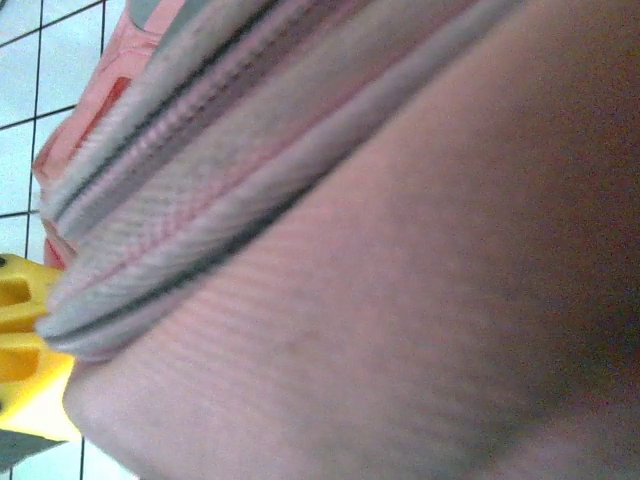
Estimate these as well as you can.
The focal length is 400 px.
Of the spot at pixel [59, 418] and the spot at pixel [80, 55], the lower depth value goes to the spot at pixel [59, 418].
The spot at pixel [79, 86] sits 38.2cm from the camera.
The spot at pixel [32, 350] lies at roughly 11.1cm from the camera.
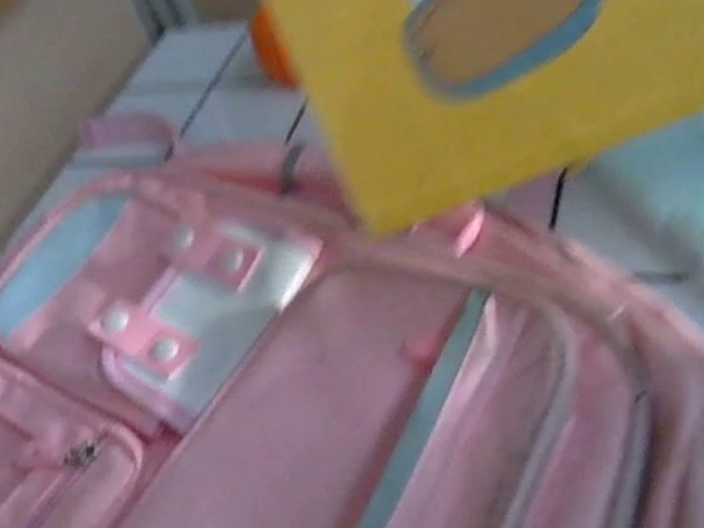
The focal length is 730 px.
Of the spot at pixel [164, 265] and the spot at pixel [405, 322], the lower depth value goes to the spot at pixel [405, 322].
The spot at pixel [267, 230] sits 39.0cm from the camera.
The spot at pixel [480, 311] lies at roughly 30.0cm from the camera.
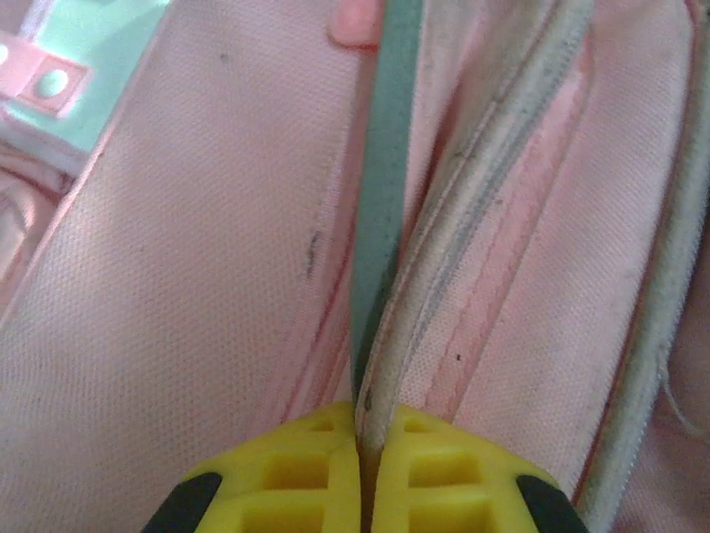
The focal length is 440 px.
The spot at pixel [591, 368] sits 9.2cm from the camera.
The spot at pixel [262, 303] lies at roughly 10.8cm from the camera.
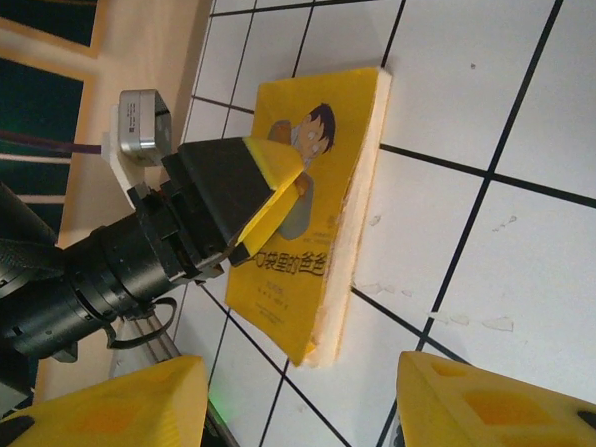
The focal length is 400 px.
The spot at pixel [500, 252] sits 20.7cm from the camera.
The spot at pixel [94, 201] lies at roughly 56.3cm from the camera.
